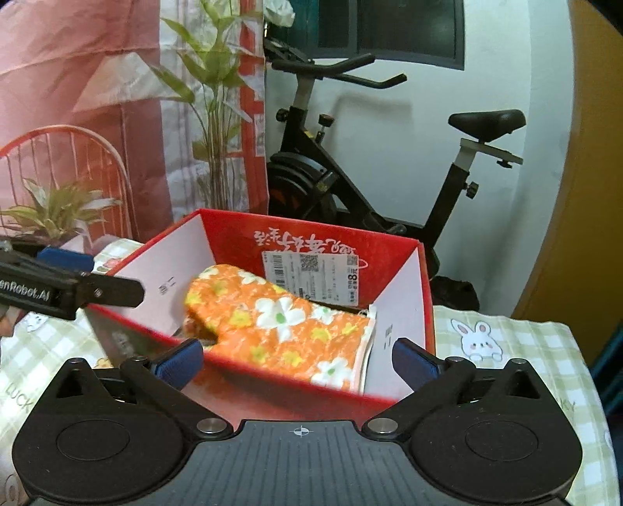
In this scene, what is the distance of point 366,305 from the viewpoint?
383 millimetres

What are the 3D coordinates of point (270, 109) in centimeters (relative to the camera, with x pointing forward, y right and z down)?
(100.3, -11.1, -63.2)

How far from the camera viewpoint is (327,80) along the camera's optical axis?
1.056 metres

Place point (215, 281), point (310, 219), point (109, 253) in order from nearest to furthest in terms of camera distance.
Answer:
point (215, 281)
point (109, 253)
point (310, 219)

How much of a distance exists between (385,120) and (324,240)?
93.2cm

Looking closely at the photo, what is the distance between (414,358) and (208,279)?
0.242 metres

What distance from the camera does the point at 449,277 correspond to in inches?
46.95

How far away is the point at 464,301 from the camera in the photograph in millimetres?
1078

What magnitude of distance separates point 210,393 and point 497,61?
1.260m

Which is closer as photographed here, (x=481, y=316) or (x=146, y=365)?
(x=146, y=365)

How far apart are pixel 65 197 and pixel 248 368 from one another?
561 millimetres

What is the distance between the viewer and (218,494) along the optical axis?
0.118ft

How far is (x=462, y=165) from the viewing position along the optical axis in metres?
0.720

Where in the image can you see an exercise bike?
(351, 183)

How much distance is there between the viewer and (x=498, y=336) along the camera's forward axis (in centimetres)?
35.7

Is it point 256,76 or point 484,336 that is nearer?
point 484,336

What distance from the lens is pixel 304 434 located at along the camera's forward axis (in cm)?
5.2

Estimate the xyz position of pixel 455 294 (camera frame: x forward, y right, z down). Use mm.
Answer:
(1109, 668, 97)
